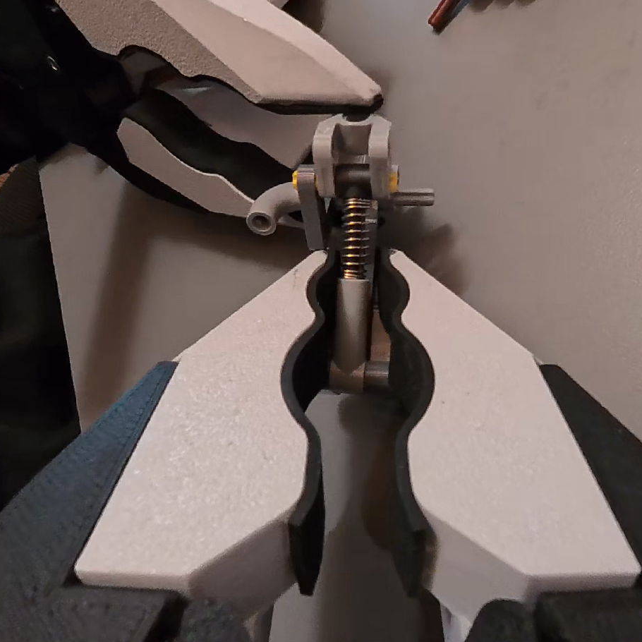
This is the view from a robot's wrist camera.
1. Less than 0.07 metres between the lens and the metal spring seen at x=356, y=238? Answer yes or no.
No
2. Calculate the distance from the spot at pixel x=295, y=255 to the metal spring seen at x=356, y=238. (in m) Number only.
0.069
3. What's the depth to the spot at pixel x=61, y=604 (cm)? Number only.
6.3
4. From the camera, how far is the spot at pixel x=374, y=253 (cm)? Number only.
13.1
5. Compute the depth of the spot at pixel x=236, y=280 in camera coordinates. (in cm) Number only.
21.1
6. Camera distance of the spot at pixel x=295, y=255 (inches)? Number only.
7.6
